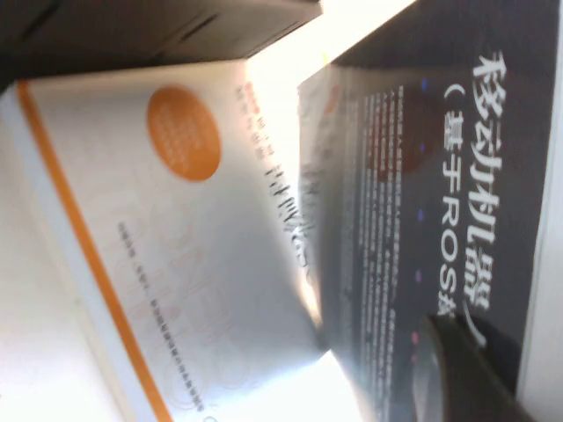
Depth-wise, which is further back, the spot at pixel (75, 277) or the spot at pixel (429, 359)?

spot at pixel (75, 277)

Depth-wise, which is further back, the spot at pixel (558, 399) or the spot at pixel (125, 81)?

spot at pixel (125, 81)

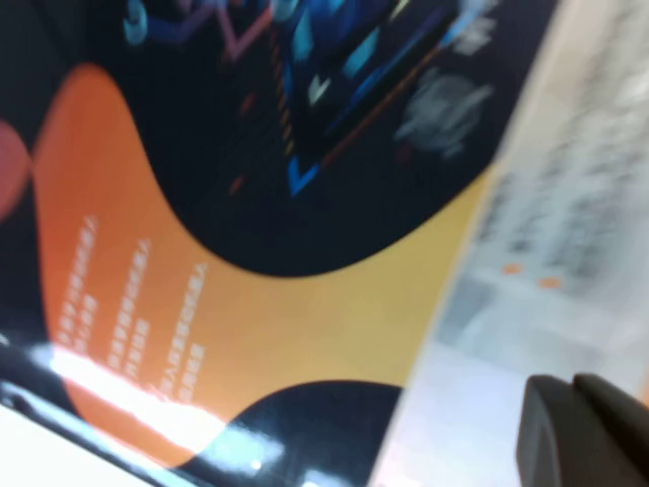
Depth-wise, which is further back, the spot at pixel (486, 274) or the spot at pixel (24, 159)?

spot at pixel (24, 159)

Depth-wise, which is further back, the spot at pixel (104, 110) or the spot at pixel (483, 261)?

spot at pixel (104, 110)

